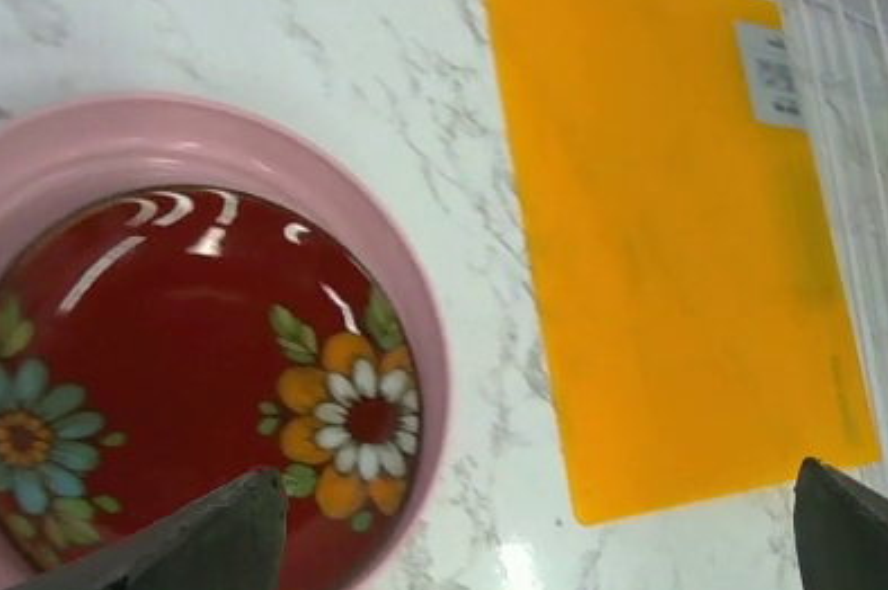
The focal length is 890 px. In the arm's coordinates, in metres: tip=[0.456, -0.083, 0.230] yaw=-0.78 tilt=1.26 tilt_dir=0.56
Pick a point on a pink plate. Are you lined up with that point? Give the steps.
Pink plate: at (59, 158)
Where the gripper would land if lowered vertically: (195, 575)
Offset right in the image ≈ -0.067 m
Offset up in the image ≈ 0.136 m
Image right, in the arm's axes = (cos(yaw), sin(yaw)) = (cos(-0.78), sin(-0.78)) = (0.711, -0.703)
Image up, in the arm's axes = (-sin(yaw), cos(yaw)) = (0.703, 0.711)
Move = offset right × image right + offset up × image up = -0.067 × (0.711, -0.703) + 0.136 × (0.703, 0.711) = (0.048, 0.144) m
Goal = tip + move = (0.456, -0.083) + (0.048, 0.144) = (0.504, 0.061) m
Length of the move = √(0.048² + 0.144²) = 0.152 m
Lined up (within 0.02 m)? 0.152 ≥ 0.02, so no
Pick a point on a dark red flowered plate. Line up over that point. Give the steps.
Dark red flowered plate: at (179, 336)
Where the gripper would land if lowered vertically: (195, 575)
Offset right in the image ≈ -0.020 m
Offset up in the image ≈ 0.081 m
Image right, in the arm's axes = (cos(yaw), sin(yaw)) = (cos(-0.78), sin(-0.78)) = (0.711, -0.703)
Image up, in the arm's axes = (-sin(yaw), cos(yaw)) = (0.703, 0.711)
Move = offset right × image right + offset up × image up = -0.020 × (0.711, -0.703) + 0.081 × (0.703, 0.711) = (0.043, 0.072) m
Goal = tip + move = (0.456, -0.083) + (0.043, 0.072) = (0.499, -0.011) m
Length of the move = √(0.043² + 0.072²) = 0.084 m
Lined up to begin with (within 0.02 m)? 0.084 ≥ 0.02, so no
